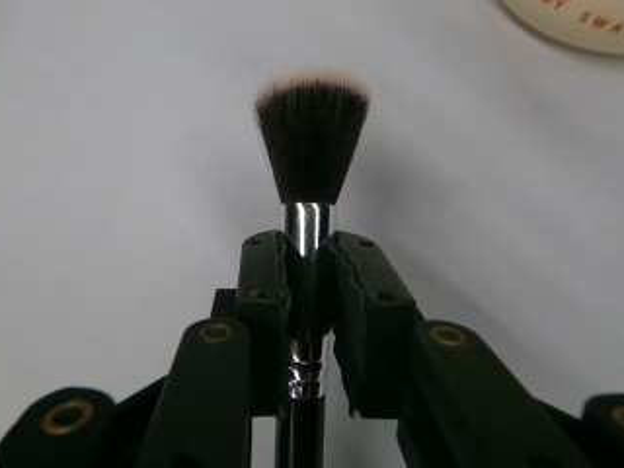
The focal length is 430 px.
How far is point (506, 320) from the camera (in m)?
0.130
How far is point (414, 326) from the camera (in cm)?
6.9
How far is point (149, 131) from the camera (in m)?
0.165
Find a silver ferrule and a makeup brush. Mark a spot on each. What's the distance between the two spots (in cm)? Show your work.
Silver ferrule: pixel (309, 217), depth ≈ 8.3 cm
Makeup brush: pixel (312, 104), depth ≈ 7.8 cm
Difference across the image ≈ 2.1 cm
Depth difference = 8.3 − 7.8 = 0.5 cm
Distance = √(difference across the image² + depth difference²) = √(2.1² + 0.5²) = 2.2 cm
